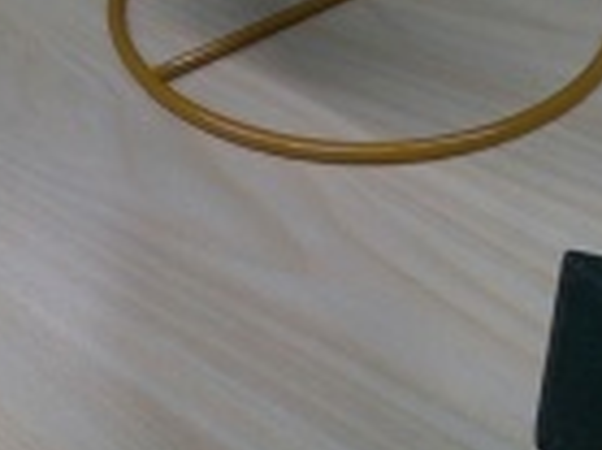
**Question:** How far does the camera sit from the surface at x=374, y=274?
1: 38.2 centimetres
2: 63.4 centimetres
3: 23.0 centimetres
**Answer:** 3: 23.0 centimetres

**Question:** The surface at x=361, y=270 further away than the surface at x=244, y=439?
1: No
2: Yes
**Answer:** 2: Yes

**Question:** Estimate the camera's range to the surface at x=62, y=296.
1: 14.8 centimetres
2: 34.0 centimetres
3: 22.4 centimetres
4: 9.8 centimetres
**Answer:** 3: 22.4 centimetres

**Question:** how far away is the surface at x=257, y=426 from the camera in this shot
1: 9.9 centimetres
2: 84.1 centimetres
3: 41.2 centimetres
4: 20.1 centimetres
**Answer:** 4: 20.1 centimetres

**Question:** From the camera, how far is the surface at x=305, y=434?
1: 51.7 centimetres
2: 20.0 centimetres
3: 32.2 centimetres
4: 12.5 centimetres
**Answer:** 2: 20.0 centimetres

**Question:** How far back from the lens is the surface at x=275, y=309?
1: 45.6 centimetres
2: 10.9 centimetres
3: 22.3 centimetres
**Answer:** 3: 22.3 centimetres

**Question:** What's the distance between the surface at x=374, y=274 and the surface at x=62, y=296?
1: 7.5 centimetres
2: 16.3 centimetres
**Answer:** 1: 7.5 centimetres

